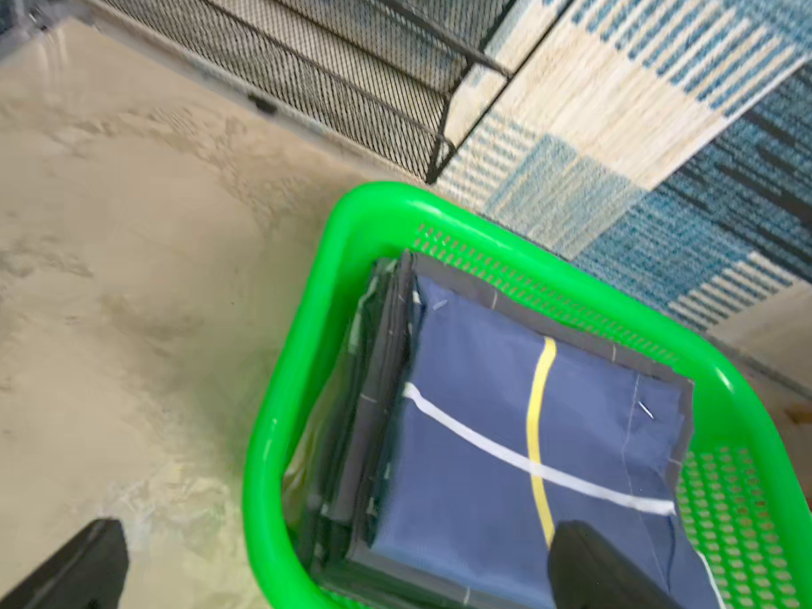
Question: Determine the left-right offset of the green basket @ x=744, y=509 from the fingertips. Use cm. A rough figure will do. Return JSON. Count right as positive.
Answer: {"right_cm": 29}

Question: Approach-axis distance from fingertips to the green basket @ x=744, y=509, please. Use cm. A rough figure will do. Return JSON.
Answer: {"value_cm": 16}

